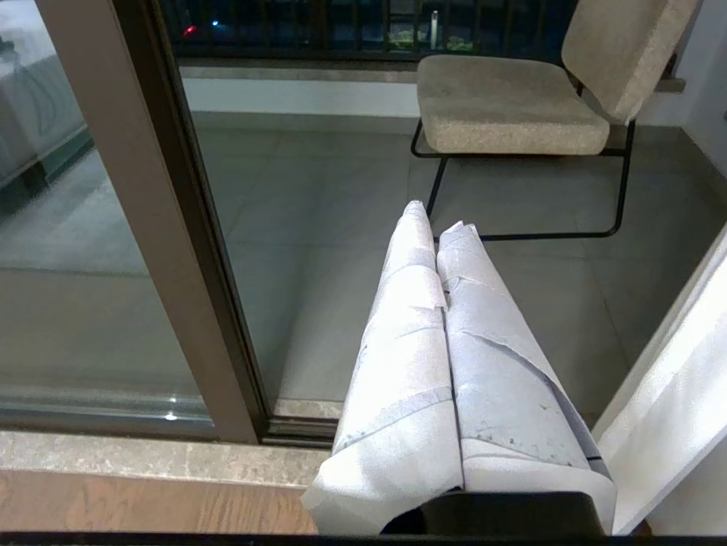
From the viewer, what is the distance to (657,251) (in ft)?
4.946

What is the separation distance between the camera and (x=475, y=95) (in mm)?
1550

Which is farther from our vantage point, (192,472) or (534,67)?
(534,67)

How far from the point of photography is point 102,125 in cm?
61.5

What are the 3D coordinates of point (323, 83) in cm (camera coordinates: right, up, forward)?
(-16.5, 80.8, 214.0)

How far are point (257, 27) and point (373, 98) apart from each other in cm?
57.7

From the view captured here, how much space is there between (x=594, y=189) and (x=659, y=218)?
0.811 feet

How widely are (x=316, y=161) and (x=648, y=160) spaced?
4.311ft

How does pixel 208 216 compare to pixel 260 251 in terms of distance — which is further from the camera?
pixel 260 251

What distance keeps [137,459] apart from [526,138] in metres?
1.262

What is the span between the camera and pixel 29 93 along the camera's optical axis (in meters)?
1.656

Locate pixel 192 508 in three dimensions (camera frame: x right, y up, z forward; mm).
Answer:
(-331, -461, 968)

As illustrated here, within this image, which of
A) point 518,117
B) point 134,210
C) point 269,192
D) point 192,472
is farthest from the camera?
point 269,192

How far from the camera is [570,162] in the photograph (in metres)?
1.897

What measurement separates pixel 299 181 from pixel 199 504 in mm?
1211

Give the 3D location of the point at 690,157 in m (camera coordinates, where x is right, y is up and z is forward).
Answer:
(1.298, 0.458, 1.869)

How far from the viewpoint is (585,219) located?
5.401 ft

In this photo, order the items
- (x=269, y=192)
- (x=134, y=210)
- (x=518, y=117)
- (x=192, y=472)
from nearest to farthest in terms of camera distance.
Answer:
(x=134, y=210) → (x=192, y=472) → (x=518, y=117) → (x=269, y=192)

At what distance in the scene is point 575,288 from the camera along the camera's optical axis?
1414 mm

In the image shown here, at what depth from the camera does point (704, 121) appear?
1.856 metres

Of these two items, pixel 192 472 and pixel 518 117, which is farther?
pixel 518 117

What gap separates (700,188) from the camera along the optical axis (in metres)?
1.732

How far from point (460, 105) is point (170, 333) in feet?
3.458
